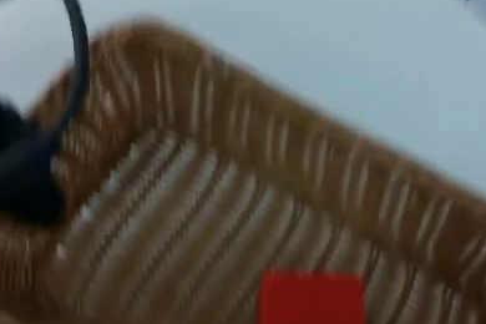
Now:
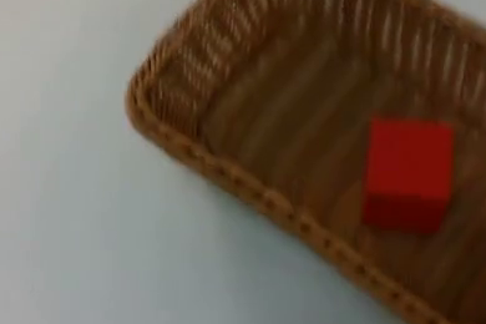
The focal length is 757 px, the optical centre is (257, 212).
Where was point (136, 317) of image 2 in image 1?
out of view
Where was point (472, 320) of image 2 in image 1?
out of view
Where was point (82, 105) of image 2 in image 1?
out of view
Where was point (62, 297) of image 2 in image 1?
out of view
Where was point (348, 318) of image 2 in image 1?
out of view
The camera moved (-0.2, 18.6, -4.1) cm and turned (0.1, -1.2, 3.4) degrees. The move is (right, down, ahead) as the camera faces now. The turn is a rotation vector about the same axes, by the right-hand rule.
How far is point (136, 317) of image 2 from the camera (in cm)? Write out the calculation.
In image 1: out of view, so can't triangulate
Estimated depth ≈ 48.3 cm
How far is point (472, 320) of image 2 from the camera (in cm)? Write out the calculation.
In image 1: out of view, so can't triangulate
Estimated depth ≈ 47.3 cm
